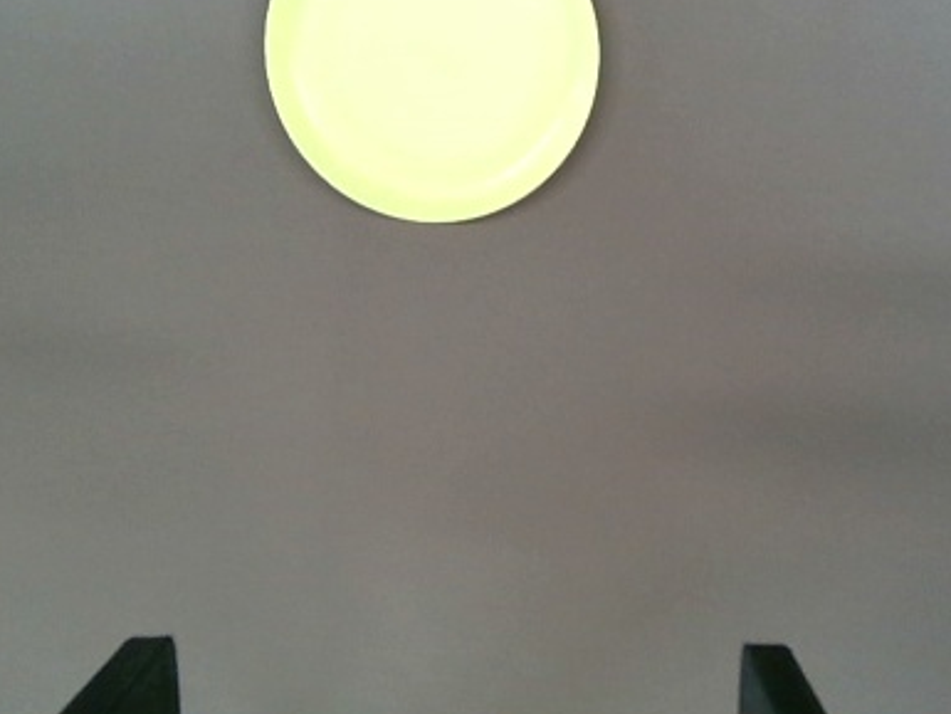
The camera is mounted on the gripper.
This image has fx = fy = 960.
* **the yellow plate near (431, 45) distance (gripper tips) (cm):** 43.6
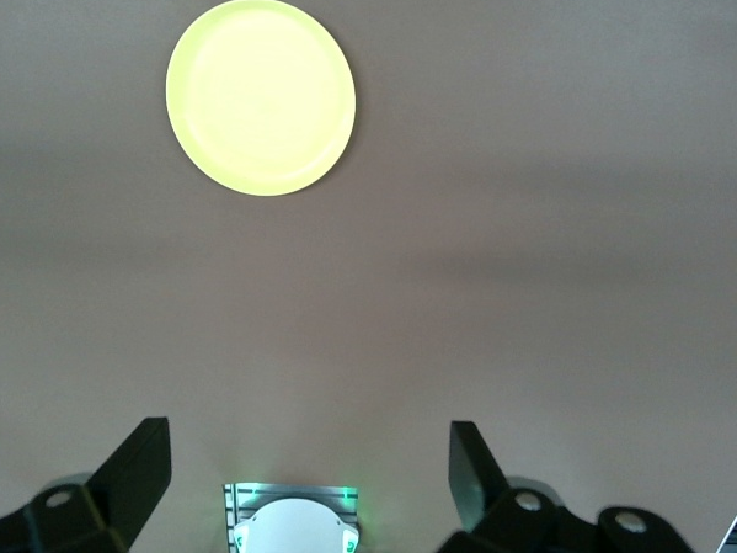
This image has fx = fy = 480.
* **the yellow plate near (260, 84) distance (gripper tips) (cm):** 39.3
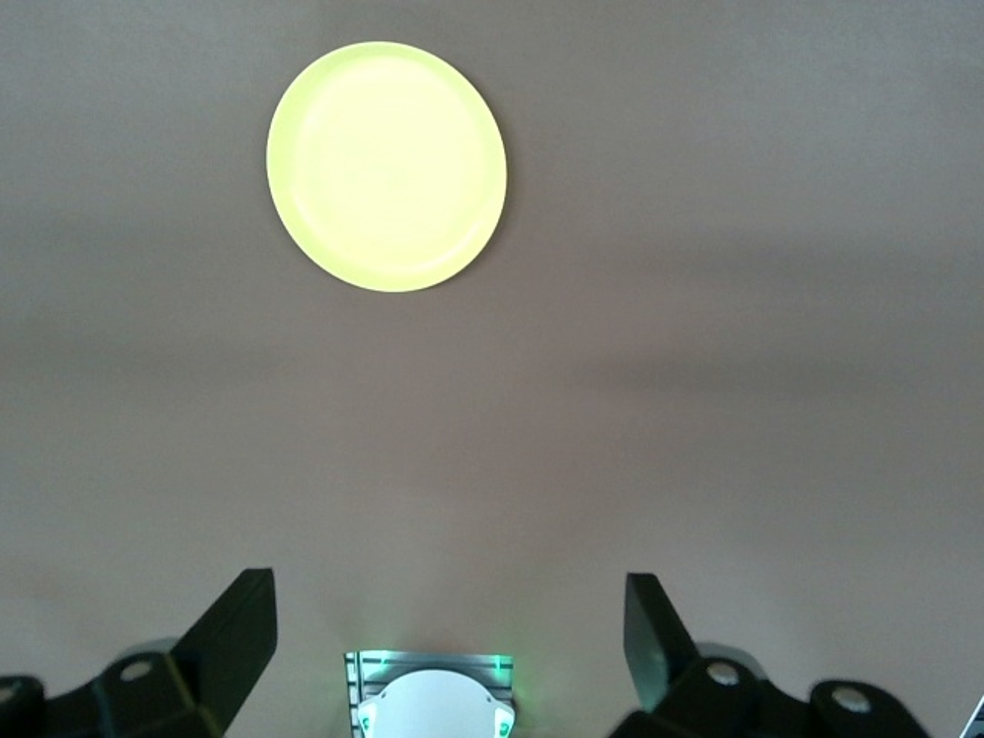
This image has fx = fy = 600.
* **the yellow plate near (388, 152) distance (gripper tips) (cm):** 38.7
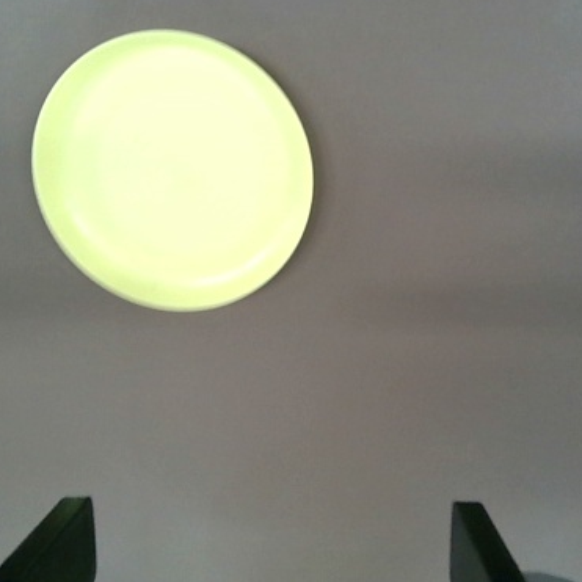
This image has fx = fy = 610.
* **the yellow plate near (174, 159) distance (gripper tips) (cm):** 30.2
